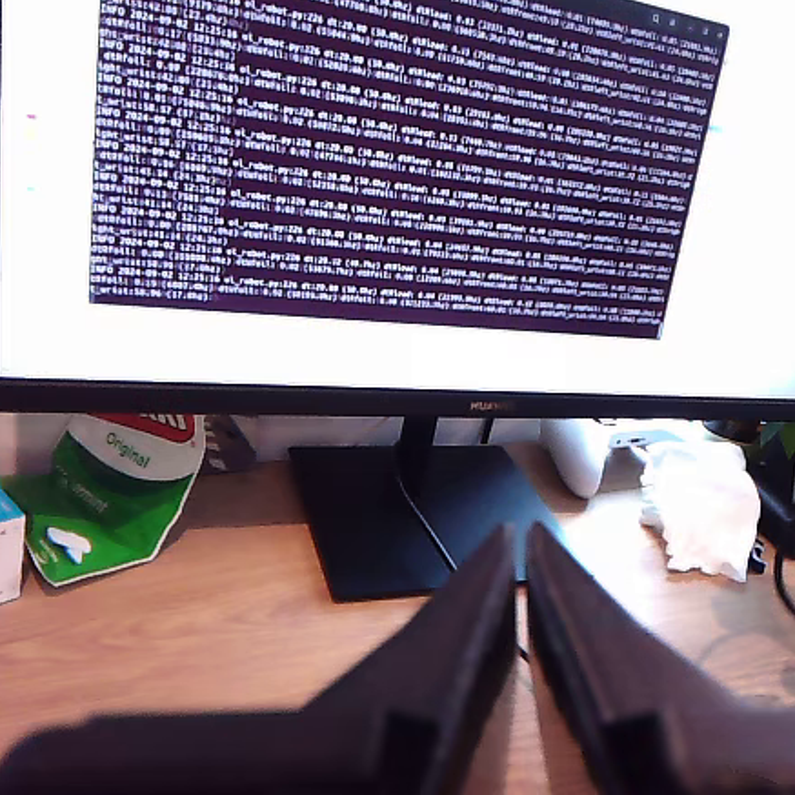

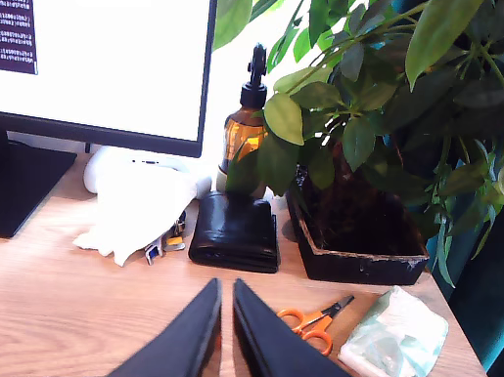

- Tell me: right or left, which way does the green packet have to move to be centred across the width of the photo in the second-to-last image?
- right
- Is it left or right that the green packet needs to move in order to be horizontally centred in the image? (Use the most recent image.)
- left
